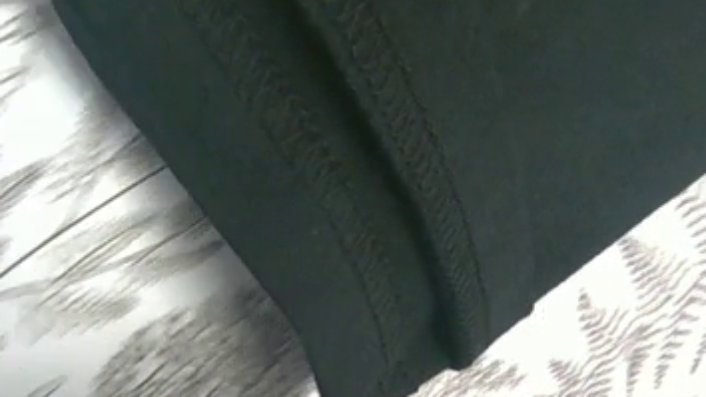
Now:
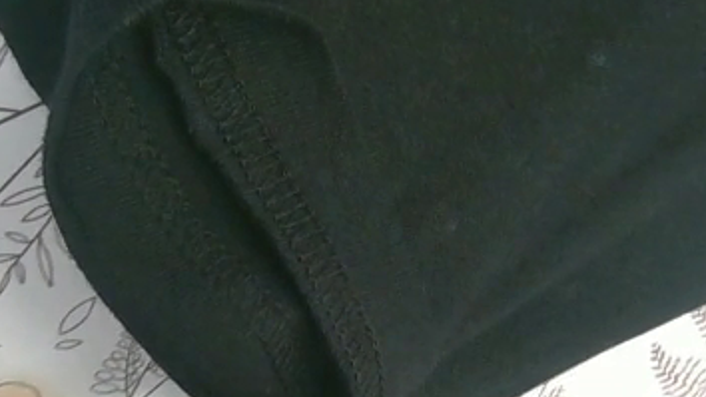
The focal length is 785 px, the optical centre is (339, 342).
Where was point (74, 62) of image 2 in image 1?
moved
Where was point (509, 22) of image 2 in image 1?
out of view
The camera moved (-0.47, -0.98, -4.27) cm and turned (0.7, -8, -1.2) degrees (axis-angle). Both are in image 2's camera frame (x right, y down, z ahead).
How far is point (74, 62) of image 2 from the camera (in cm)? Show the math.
Same point in image 1: it moved, so can't triangulate
Estimated depth ≈ 11.1 cm
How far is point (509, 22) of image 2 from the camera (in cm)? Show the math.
Same point in image 1: out of view, so can't triangulate
Estimated depth ≈ 13.9 cm
